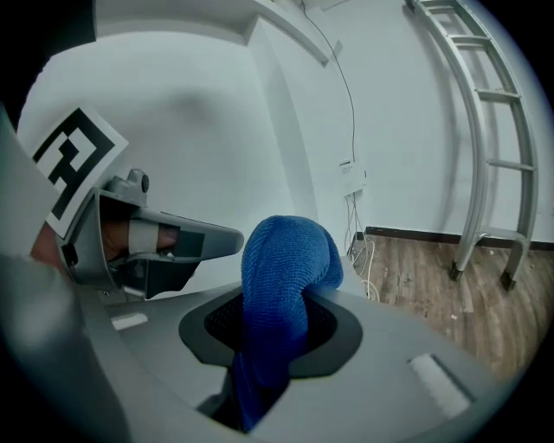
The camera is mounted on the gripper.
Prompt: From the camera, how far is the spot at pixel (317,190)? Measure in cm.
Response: 46.2 cm

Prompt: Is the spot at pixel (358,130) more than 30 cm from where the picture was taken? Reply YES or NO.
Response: YES

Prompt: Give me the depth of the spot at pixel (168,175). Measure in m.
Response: 0.243 m

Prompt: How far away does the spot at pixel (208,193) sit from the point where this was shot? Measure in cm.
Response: 31.5 cm

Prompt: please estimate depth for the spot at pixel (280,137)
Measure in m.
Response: 0.432 m

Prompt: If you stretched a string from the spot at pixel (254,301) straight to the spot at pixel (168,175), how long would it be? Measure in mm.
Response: 329 mm

